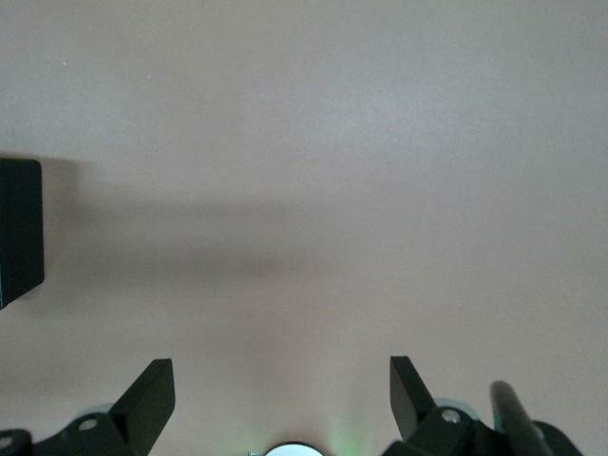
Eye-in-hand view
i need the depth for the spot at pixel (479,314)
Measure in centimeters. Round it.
64 centimeters.
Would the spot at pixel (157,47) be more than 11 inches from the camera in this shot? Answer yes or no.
Yes.
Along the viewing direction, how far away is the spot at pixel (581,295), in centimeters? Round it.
63 centimeters.
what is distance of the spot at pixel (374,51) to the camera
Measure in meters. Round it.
0.56 meters.
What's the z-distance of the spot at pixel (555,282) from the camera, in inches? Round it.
25 inches.
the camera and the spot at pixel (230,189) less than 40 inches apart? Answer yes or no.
Yes.
